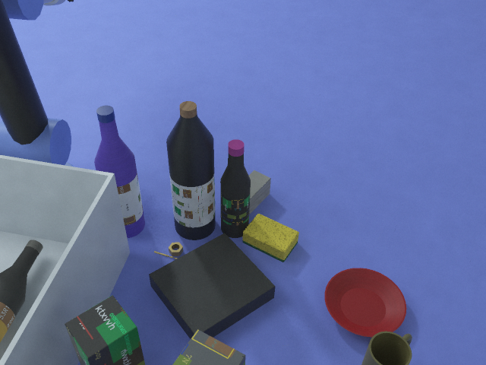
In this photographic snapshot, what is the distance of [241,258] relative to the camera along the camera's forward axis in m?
1.018

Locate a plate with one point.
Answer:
(364,302)

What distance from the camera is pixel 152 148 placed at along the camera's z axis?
1.316 metres

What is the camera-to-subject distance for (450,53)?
5.562 feet

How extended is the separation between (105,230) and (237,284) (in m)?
0.260

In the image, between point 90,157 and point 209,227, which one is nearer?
point 209,227

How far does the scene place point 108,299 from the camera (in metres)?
0.756

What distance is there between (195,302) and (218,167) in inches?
16.22

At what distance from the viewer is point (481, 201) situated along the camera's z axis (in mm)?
1203

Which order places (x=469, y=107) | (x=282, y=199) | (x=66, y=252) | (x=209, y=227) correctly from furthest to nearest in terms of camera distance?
(x=469, y=107)
(x=282, y=199)
(x=209, y=227)
(x=66, y=252)

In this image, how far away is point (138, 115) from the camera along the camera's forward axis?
1.414 m

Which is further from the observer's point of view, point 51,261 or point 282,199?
point 282,199

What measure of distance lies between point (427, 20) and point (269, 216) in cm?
113.6

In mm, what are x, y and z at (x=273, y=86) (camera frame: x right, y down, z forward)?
(90, -282, 1534)

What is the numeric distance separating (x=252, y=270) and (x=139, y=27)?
3.628ft

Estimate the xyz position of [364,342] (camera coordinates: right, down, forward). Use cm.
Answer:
(21.7, 28.7, 93.7)

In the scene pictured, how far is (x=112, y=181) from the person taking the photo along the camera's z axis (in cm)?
92.2

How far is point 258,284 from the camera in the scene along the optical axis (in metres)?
0.975
